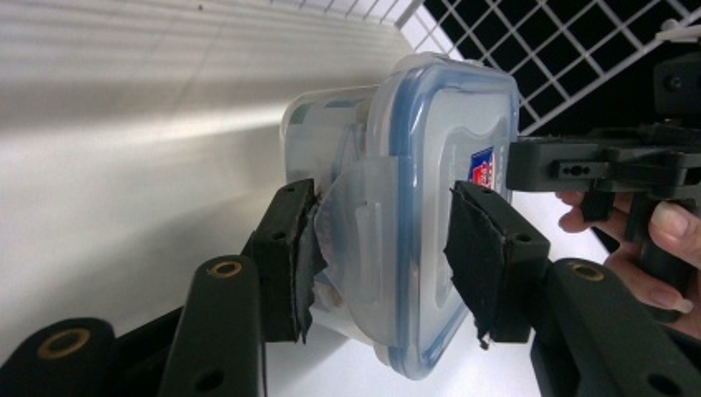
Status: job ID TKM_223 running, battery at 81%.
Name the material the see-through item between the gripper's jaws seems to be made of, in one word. Plastic
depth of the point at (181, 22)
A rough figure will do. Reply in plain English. That's 7 inches.
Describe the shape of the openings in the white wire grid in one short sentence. The openings in the grid are four-sided, like squares or diamonds.
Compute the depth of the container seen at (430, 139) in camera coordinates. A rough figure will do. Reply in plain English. The depth is 4 inches.
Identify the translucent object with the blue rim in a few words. A lidded plastic food container
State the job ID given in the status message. TKM_223
